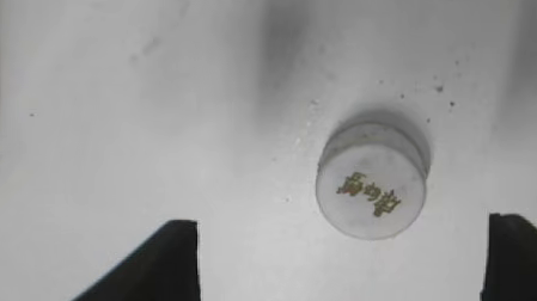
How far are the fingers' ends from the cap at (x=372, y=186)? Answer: 3.1 cm
